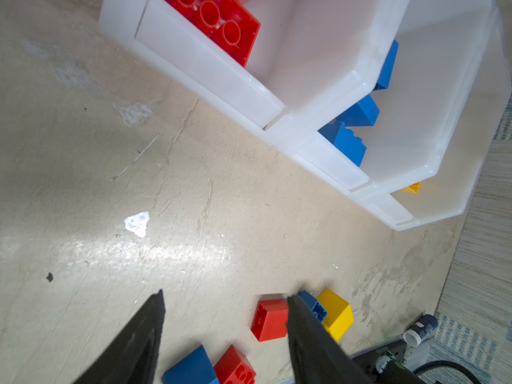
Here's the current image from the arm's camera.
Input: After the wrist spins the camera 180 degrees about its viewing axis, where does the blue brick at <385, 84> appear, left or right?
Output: left
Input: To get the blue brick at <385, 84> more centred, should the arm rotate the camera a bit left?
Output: no
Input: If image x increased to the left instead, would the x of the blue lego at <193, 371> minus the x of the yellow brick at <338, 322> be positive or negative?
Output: positive
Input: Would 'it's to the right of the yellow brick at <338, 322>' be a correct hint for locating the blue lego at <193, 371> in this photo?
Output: no
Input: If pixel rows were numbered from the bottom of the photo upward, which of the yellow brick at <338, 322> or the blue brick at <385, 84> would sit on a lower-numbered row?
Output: the yellow brick
